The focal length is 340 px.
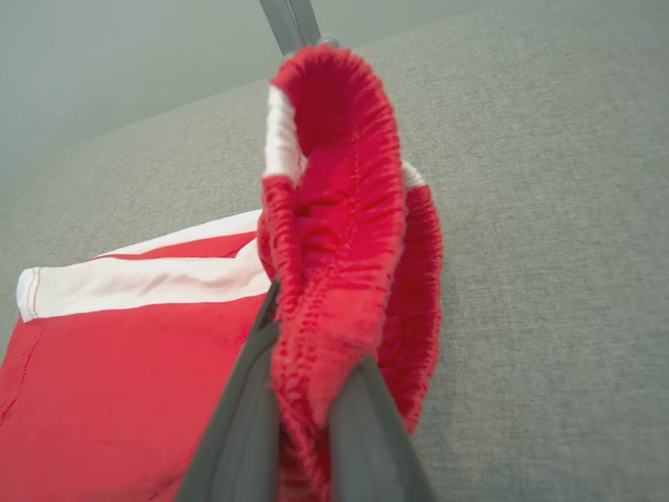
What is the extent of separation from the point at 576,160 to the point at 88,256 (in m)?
0.302

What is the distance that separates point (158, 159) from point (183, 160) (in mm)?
31

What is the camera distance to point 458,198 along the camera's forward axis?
17.7 cm

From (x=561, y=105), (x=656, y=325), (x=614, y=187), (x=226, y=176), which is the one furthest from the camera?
(x=226, y=176)

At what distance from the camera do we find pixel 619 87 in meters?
0.190

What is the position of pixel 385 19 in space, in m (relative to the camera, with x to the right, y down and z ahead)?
(0.075, -0.342, 0.511)

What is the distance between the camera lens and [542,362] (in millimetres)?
136

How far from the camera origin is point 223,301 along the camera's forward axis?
178 millimetres

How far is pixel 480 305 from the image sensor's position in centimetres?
15.0

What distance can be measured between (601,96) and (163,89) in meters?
0.612

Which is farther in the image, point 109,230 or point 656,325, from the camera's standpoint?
point 109,230

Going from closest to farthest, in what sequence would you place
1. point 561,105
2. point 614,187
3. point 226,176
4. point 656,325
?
point 656,325 → point 614,187 → point 561,105 → point 226,176

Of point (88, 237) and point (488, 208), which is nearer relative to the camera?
point (488, 208)

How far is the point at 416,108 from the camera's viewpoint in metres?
0.218

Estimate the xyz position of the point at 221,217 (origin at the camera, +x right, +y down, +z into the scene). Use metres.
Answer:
(-0.071, -0.021, 0.209)

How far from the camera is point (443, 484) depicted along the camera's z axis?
125 mm

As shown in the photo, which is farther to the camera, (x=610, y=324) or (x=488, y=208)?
(x=488, y=208)

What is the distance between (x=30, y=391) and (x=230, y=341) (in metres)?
0.138

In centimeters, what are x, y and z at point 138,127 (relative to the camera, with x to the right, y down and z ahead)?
(-19.5, -12.4, 31.8)

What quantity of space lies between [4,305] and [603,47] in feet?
1.450

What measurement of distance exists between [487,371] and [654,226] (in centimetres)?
9.2

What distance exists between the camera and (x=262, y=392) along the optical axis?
64 mm

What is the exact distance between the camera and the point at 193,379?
161 millimetres
